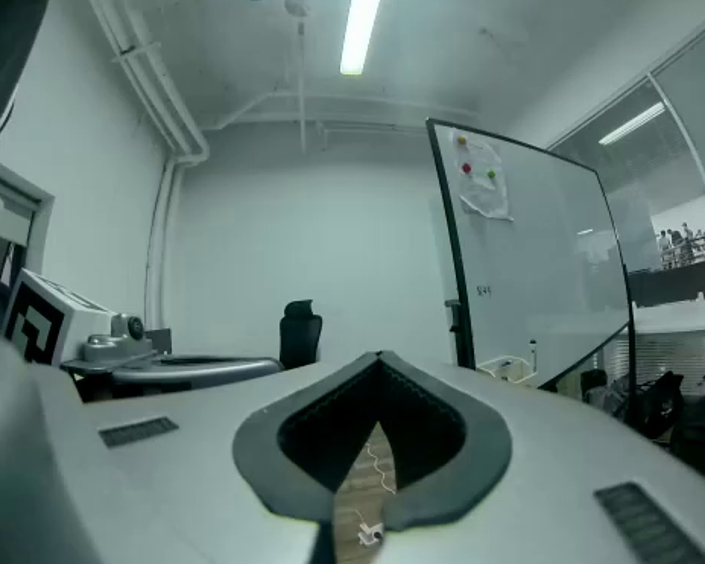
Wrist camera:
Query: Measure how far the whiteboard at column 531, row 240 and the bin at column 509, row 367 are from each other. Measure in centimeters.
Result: 40.4
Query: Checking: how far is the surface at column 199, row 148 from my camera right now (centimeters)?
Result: 211.9
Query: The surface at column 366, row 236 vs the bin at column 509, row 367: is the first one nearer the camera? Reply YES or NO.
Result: NO
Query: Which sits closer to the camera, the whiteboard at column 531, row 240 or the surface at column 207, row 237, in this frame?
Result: whiteboard at column 531, row 240
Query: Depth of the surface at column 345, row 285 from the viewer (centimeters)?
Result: 247.7
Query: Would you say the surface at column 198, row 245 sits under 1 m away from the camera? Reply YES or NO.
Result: NO
